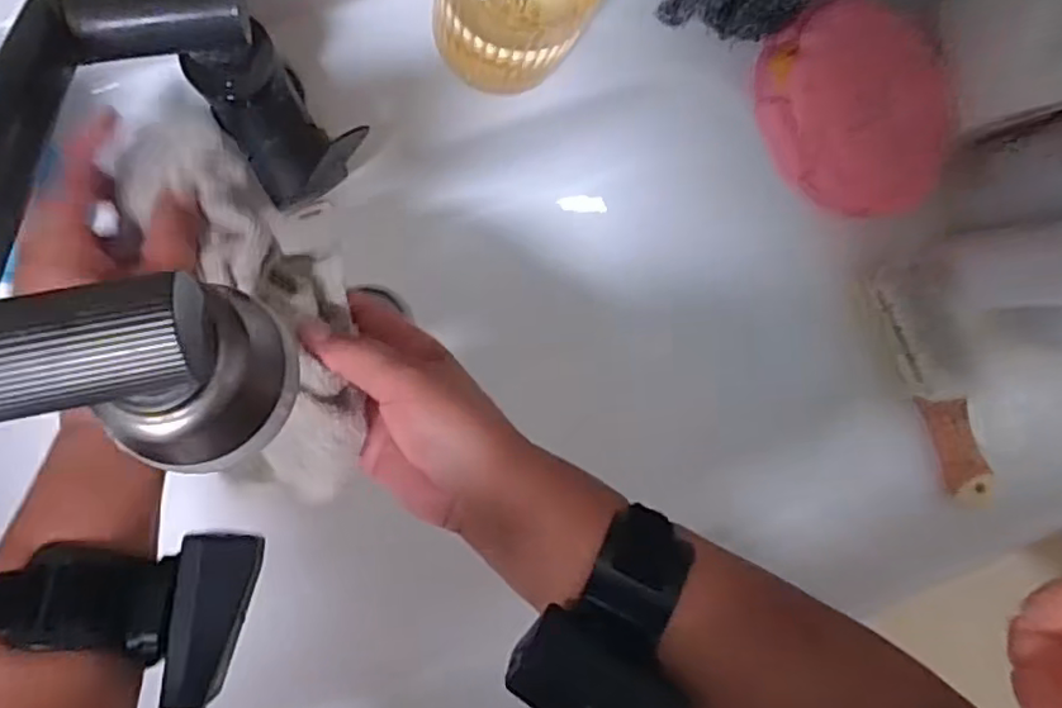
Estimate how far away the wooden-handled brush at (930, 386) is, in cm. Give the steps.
Edges: (890, 262), (984, 500)
True span parallel to the image plane ≈ 15.1 cm
Span in pixels = sqrt((984 - 890)^2 + (500 - 262)^2) = 256 px
Focal length ≈ 720 px
Distance = focal length * true span / span in pixels = 720 * 15.1 / 256 = 42.5 cm
